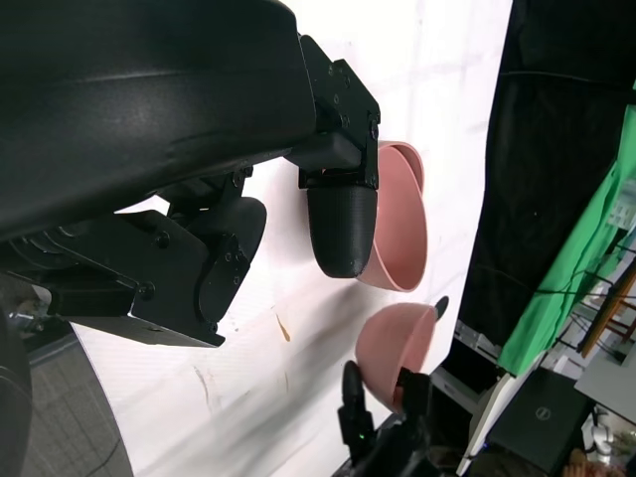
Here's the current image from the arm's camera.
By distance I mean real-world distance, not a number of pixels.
The segment joining the point at (456, 404) and the point at (615, 91) has a length of 118.8 cm.
The estimated depth of the point at (567, 413) from the camera is 132.0 cm.
The point at (567, 413) lies at a distance from the point at (504, 344) of about 46.6 cm.
In camera coordinates, the point at (397, 65) has a depth of 35.8 cm.
Ranking the point at (522, 267) and the point at (456, 404) by depth, the farther comes out as the point at (456, 404).
